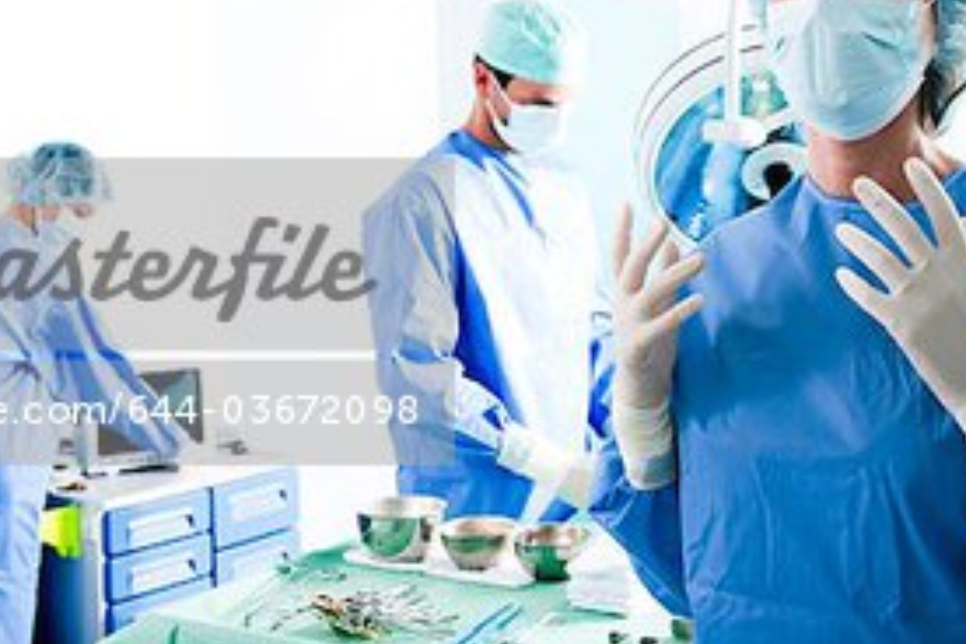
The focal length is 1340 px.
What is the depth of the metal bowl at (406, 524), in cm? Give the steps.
Endpoints: (356, 519), (442, 519)
Real span ≈ 15.4 cm
Span in the image = 442 - 356 = 86 px
Depth = focal length * real span / span in the image = 1340 * 15.4 / 86 = 240.0 cm
